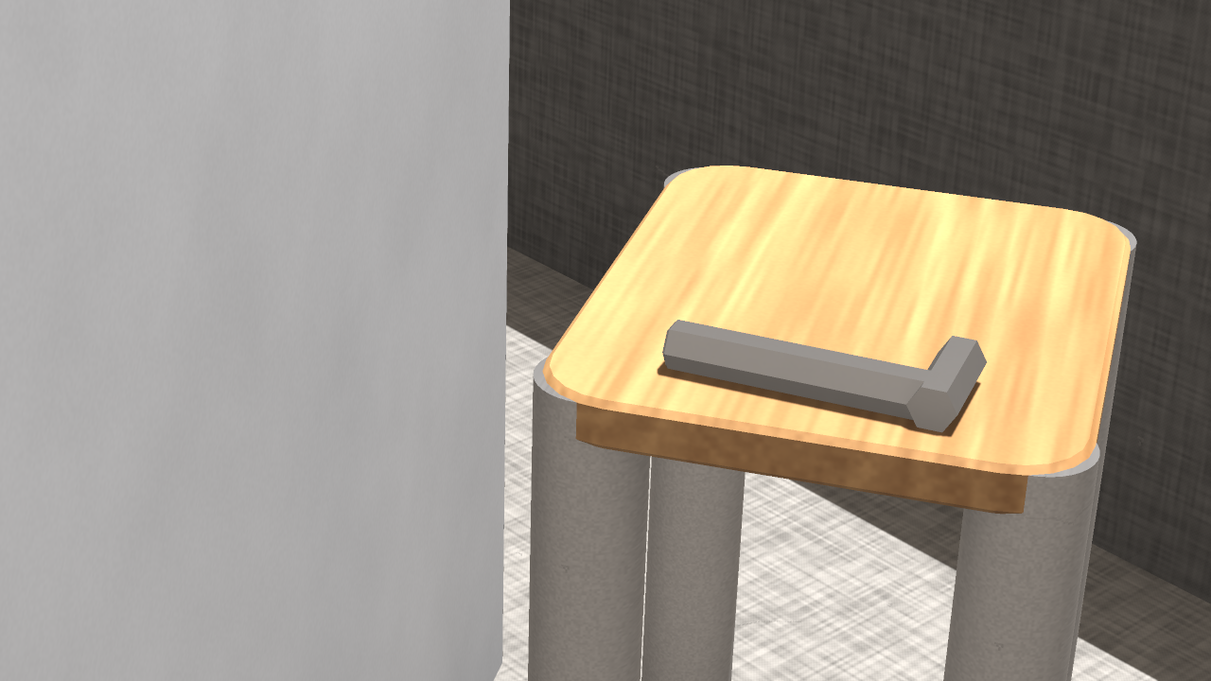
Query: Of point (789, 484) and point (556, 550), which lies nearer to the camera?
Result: Point (556, 550).
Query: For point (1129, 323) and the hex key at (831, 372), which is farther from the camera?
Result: Point (1129, 323).
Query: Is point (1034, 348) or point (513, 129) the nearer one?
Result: Point (1034, 348).
